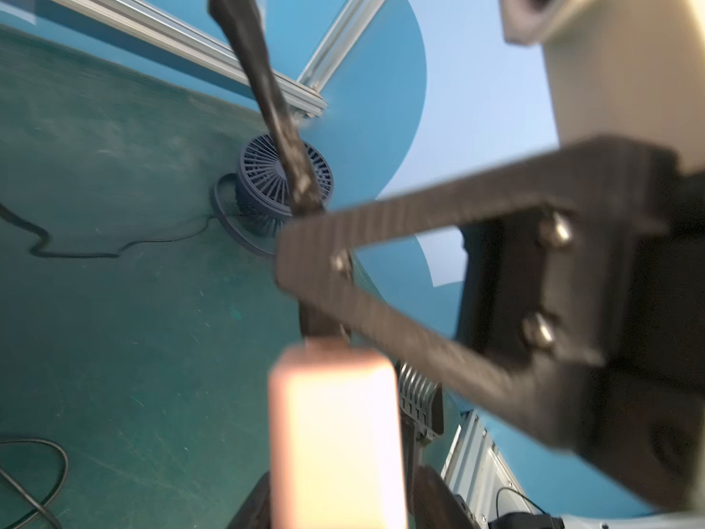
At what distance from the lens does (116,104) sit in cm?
38.6

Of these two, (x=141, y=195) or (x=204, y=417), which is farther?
(x=141, y=195)

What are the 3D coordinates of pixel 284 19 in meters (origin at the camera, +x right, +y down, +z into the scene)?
(-0.110, -0.368, 0.544)

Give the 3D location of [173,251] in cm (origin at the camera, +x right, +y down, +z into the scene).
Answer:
(-18.7, -1.1, 33.5)

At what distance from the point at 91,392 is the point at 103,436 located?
3.1cm

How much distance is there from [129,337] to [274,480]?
265mm

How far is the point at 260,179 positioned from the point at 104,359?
0.232m

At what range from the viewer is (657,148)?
67 mm

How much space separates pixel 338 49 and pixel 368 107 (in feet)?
0.379

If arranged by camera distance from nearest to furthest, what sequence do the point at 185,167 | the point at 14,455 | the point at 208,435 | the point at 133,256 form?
the point at 14,455
the point at 208,435
the point at 133,256
the point at 185,167

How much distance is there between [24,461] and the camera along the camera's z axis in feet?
0.612

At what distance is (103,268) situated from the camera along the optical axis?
27.8cm

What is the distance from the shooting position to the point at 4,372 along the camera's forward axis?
7.95 inches

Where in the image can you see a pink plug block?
(338, 445)

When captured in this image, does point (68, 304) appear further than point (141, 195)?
No

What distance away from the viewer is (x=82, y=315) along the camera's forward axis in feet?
0.817

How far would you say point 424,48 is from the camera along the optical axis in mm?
543

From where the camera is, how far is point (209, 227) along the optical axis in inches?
15.29
